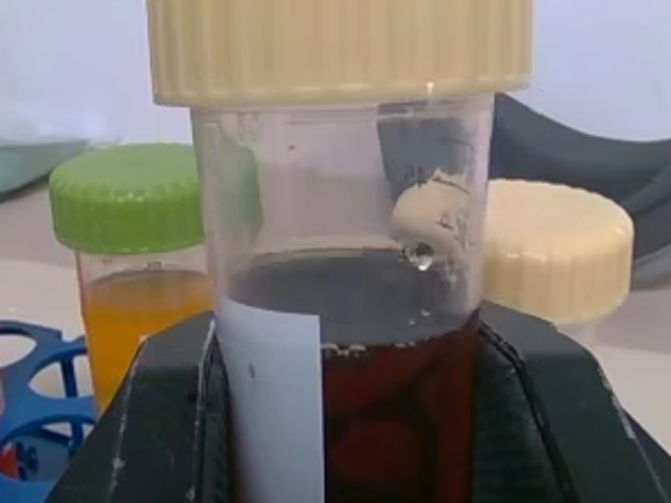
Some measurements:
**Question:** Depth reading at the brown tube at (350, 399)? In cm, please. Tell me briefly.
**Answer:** Roughly 7.3 centimeters from the viewpoint.

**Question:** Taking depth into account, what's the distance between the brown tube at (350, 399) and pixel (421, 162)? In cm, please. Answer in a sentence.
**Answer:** My estimate is 2.0 centimeters.

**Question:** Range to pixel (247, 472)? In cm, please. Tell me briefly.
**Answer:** 7.8 centimeters.

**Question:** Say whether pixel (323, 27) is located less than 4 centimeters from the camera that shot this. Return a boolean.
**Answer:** False

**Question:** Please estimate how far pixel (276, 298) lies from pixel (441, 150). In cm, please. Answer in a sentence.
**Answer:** The distance is about 1.8 centimeters.

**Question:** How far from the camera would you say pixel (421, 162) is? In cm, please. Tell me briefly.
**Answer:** Looks like 7.4 centimeters.

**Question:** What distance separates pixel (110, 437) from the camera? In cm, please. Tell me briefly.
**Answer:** Roughly 6.8 centimeters from the viewpoint.

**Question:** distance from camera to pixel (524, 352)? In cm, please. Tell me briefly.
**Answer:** Roughly 8.0 centimeters from the viewpoint.

